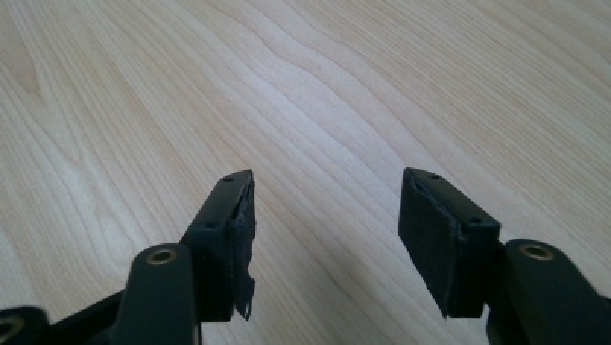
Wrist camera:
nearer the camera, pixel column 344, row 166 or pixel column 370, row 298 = pixel column 370, row 298
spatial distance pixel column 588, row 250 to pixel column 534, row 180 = 34 millimetres
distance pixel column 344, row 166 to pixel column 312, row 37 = 77 millimetres
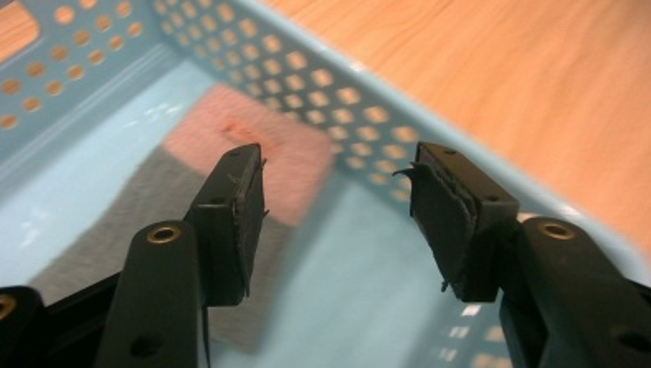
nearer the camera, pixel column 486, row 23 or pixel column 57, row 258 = pixel column 57, row 258
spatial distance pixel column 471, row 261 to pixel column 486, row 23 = 267 millimetres
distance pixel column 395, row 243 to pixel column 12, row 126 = 223 millimetres
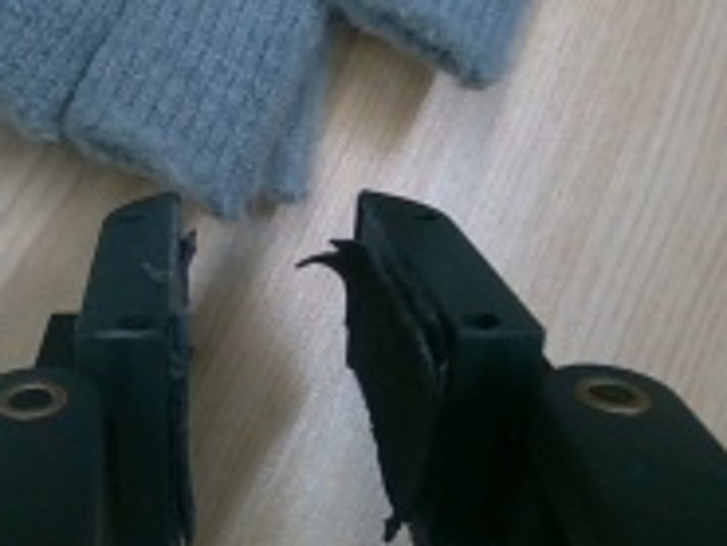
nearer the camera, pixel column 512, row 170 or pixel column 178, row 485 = pixel column 178, row 485
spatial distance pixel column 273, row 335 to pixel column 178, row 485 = 40 millimetres
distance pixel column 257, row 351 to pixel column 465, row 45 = 52 millimetres
